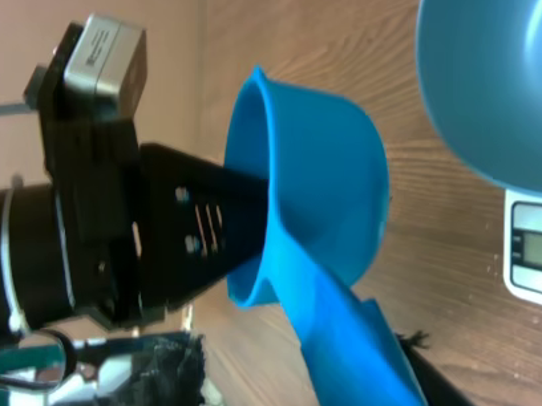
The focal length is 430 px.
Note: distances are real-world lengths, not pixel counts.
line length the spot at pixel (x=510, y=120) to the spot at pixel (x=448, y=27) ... 6.0 centimetres
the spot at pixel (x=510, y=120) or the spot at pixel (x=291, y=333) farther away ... the spot at pixel (x=291, y=333)
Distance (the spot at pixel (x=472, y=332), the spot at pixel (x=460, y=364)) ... 2.9 centimetres
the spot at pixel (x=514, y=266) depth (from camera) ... 26.4 centimetres
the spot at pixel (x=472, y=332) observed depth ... 30.9 centimetres
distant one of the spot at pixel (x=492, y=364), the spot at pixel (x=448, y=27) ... the spot at pixel (x=492, y=364)
